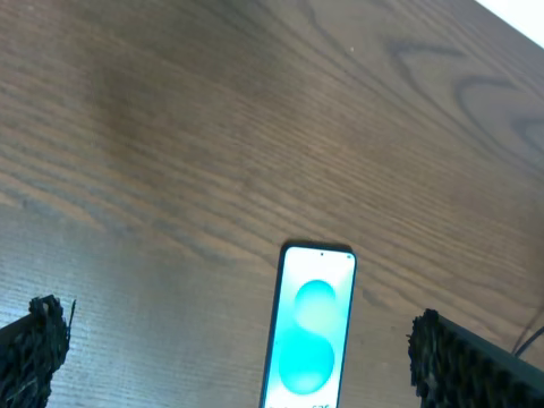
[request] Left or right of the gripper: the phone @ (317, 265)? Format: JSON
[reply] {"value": "right"}
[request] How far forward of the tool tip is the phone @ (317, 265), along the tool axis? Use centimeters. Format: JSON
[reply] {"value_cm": 19.7}
